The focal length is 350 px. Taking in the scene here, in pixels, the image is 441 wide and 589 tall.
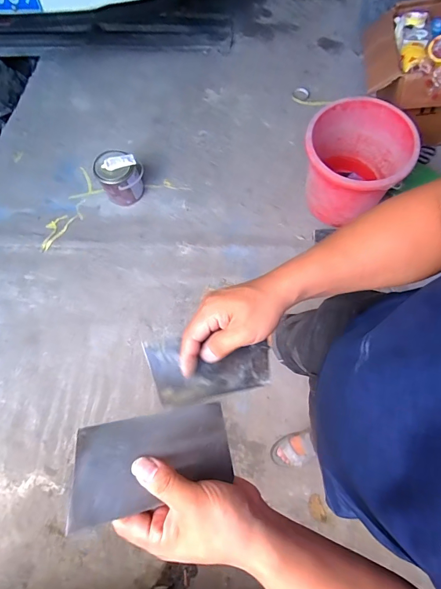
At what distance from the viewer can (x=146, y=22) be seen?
221.1cm

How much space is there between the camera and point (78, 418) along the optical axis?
1.37 m

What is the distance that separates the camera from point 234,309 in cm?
34.5

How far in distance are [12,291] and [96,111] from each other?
39.70 inches

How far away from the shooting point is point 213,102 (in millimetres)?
1899

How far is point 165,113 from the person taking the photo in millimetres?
1865

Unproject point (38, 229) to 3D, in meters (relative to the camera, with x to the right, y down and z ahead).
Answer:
(-0.780, -0.279, 1.567)

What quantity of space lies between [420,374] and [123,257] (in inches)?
53.48

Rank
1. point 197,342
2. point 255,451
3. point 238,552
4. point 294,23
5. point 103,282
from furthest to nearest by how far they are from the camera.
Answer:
1. point 294,23
2. point 103,282
3. point 255,451
4. point 197,342
5. point 238,552

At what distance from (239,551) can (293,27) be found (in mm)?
2766

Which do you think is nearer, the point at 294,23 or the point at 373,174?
the point at 373,174

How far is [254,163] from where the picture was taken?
1.68m

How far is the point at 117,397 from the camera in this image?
1.35 m

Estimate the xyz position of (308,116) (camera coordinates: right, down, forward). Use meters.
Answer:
(0.446, -0.893, 1.774)

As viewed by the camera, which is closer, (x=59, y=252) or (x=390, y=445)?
(x=390, y=445)

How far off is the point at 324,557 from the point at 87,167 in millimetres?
1784

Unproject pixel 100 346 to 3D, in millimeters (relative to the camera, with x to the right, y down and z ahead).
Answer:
(-464, 203, 1395)

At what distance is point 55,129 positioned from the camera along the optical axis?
6.039ft

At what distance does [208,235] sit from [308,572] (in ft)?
4.39

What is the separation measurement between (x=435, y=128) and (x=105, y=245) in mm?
1546

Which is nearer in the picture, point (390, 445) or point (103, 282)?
point (390, 445)

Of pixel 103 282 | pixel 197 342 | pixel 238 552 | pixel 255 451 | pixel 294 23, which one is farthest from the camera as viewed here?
pixel 294 23

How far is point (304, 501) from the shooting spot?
1.25 metres
